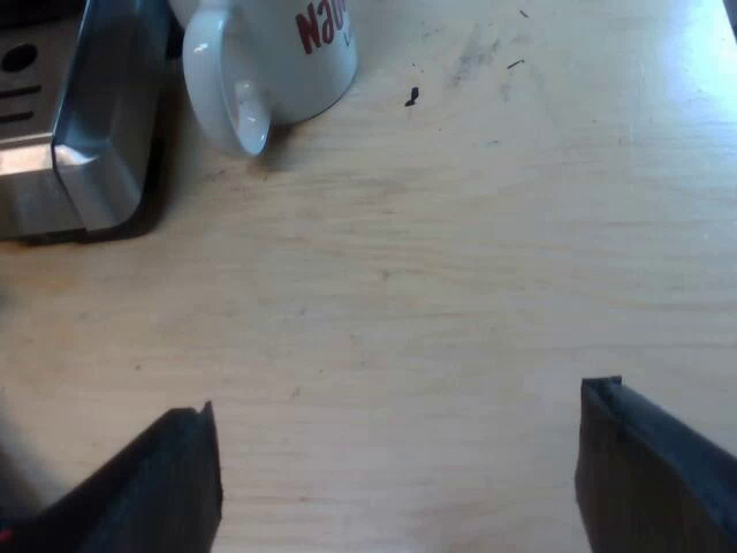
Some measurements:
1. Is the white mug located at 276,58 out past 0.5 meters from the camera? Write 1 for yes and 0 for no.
0
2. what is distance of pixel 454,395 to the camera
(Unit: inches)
about 11.3 inches
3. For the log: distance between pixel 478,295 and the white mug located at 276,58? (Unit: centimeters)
about 14.5 centimeters
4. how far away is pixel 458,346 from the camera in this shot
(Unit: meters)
about 0.297 meters
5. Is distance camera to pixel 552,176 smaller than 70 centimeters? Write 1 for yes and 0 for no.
1
